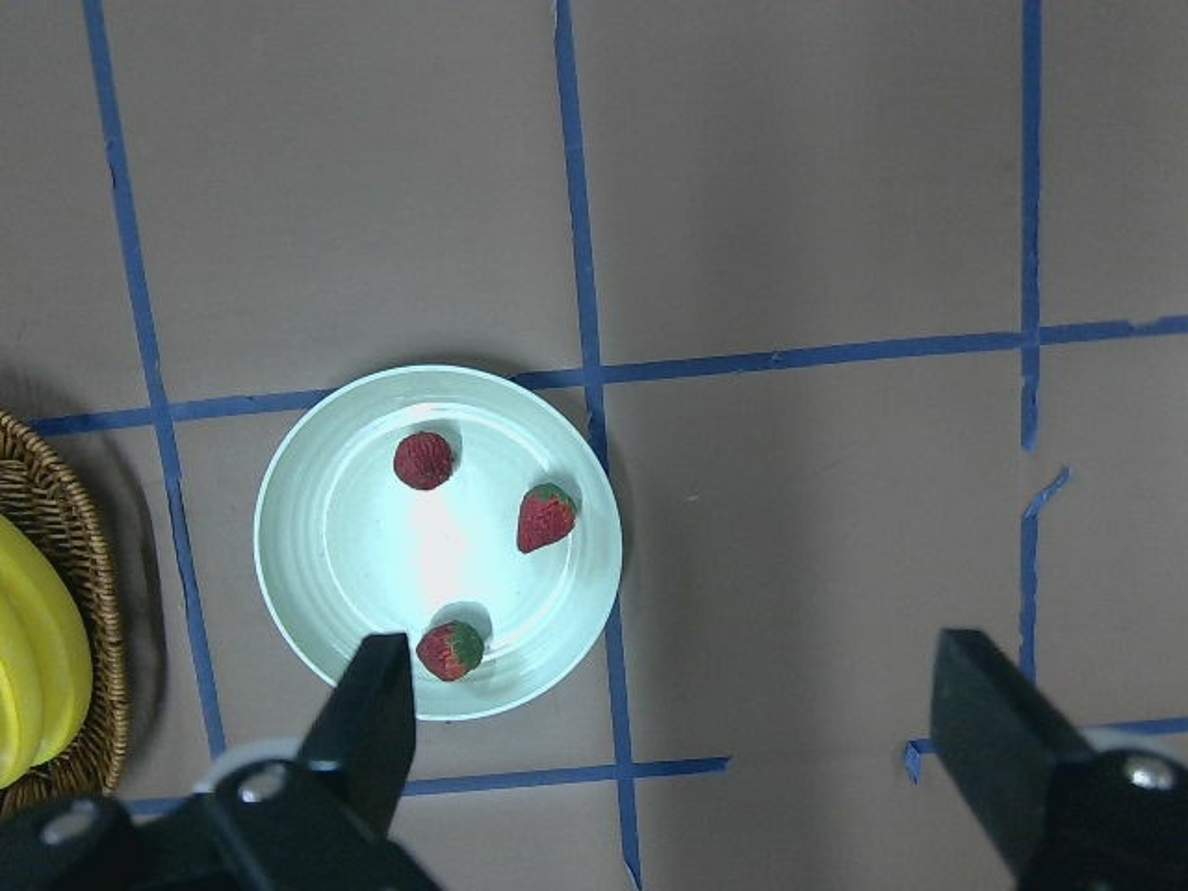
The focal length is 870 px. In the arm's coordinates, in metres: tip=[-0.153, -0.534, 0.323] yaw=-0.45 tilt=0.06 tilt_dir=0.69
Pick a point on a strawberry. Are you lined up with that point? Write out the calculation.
Strawberry: pixel (546, 509)
Spot straight below the gripper: (629, 423)
Gap right in the picture ≈ -0.045 m
Gap up in the picture ≈ -0.041 m
Picture right, in the arm's axes = (cos(yaw), sin(yaw)) = (cos(-0.45), sin(-0.45)) = (0.900, -0.435)
Picture up, in the arm's axes = (-sin(yaw), cos(yaw)) = (0.435, 0.900)
Move = gap right * picture right + gap up * picture up = -0.045 * (0.900, -0.435) + (-0.041) * (0.435, 0.900) = (-0.058, -0.017) m
Target = tip + move = (-0.153, -0.534) + (-0.058, -0.017) = (-0.211, -0.551) m
Distance to move = sqrt((-0.058)^2 + (-0.017)^2) = 0.060 m
Lined up (within 0.02 m)? 0.060 >= 0.02, so no
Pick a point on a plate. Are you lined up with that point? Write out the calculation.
Plate: pixel (364, 555)
Spot straight below the gripper: (629, 423)
Gap right in the picture ≈ -0.149 m
Gap up in the picture ≈ -0.071 m
Picture right, in the arm's axes = (cos(yaw), sin(yaw)) = (cos(-0.45), sin(-0.45)) = (0.900, -0.435)
Picture up, in the arm's axes = (-sin(yaw), cos(yaw)) = (0.435, 0.900)
Move = gap right * picture right + gap up * picture up = -0.149 * (0.900, -0.435) + (-0.071) * (0.435, 0.900) = (-0.165, 0.001) m
Target = tip + move = (-0.153, -0.534) + (-0.165, 0.001) = (-0.318, -0.533) m
Distance to move = sqrt((-0.165)^2 + 0.001^2) = 0.165 m
Lined up (within 0.02 m)? 0.165 >= 0.02, so no
